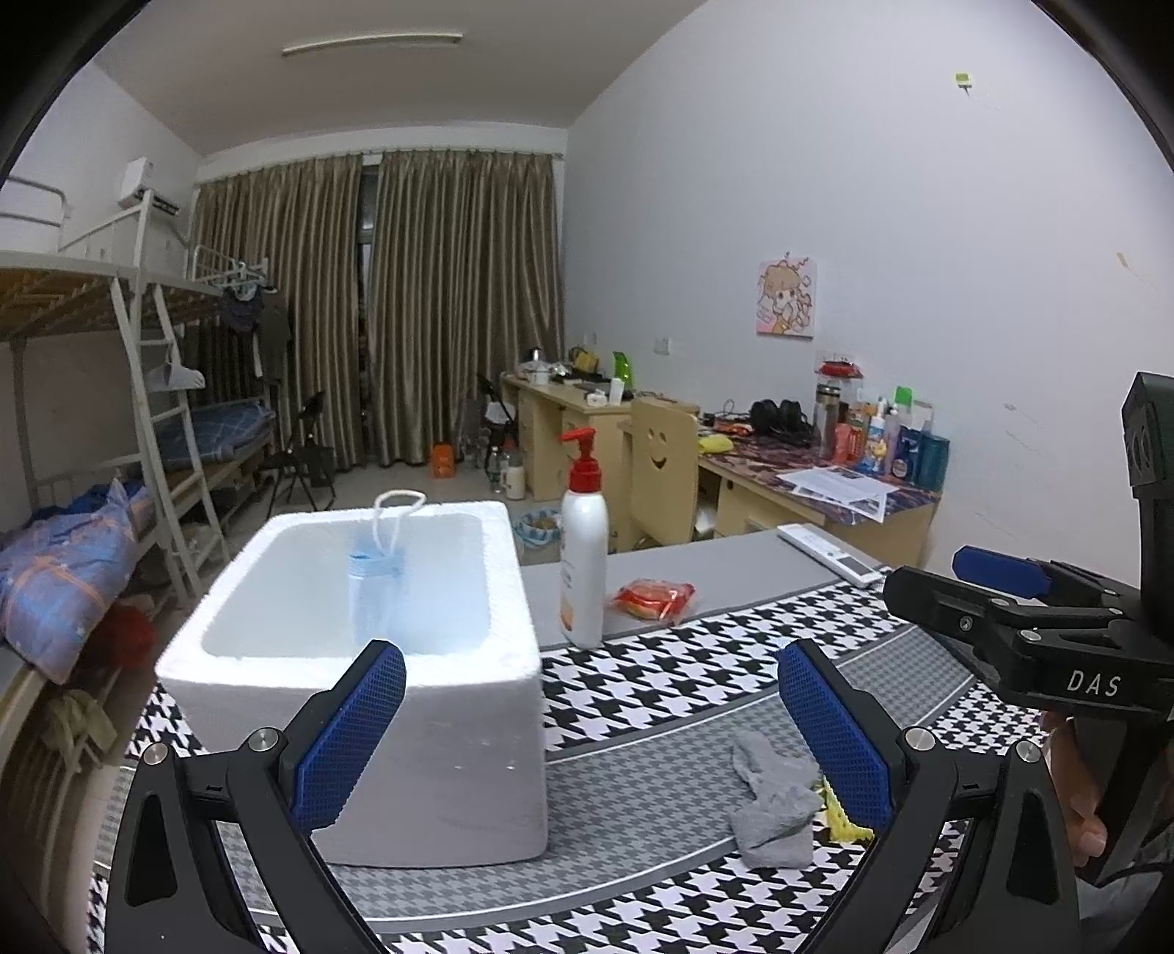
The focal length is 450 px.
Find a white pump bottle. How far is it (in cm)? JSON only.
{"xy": [584, 558], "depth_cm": 36.9}
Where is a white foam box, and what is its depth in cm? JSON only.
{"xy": [453, 746], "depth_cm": 15.2}
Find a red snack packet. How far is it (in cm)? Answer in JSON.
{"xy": [654, 599], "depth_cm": 45.1}
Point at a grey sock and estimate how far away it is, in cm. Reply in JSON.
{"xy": [775, 804], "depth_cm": 21.8}
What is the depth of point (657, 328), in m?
2.27
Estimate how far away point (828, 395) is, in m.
1.14
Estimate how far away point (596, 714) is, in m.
0.33
